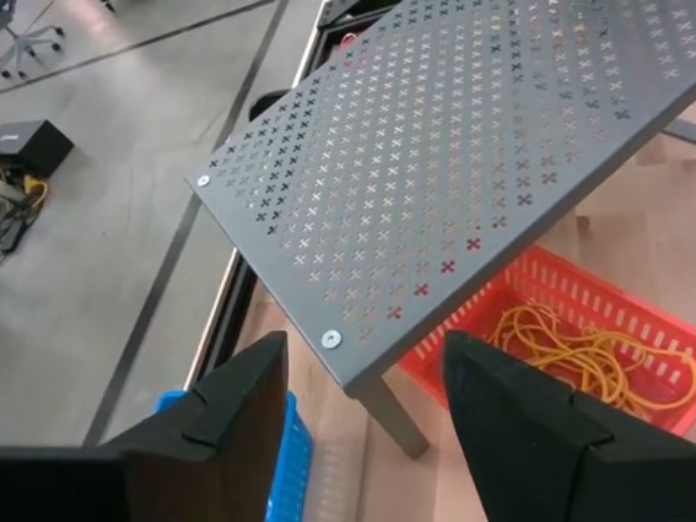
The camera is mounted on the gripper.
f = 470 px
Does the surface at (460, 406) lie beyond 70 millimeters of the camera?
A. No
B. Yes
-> B.
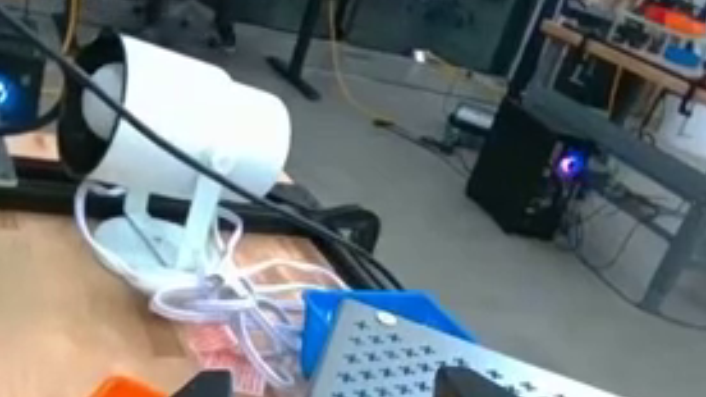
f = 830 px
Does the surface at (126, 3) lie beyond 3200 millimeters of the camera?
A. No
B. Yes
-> B.
